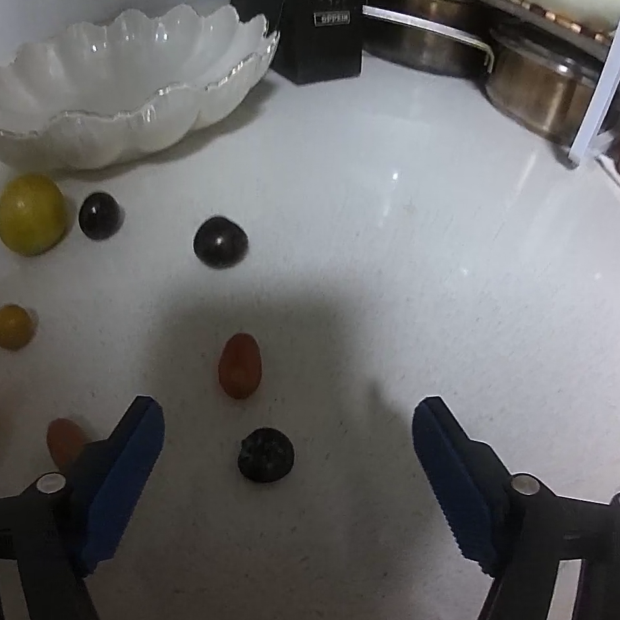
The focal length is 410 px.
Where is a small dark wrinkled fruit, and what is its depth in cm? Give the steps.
Location: (265, 455)
Edges: (238, 455), (294, 455)
Span in the image = 294 - 238 = 56 px
True span ≈ 2.1 cm
Distance = focal length · true span / span in the image = 410 · 2.1 / 56 = 15.4 cm
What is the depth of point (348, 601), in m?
0.12
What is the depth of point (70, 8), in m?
0.33
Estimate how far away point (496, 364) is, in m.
0.18
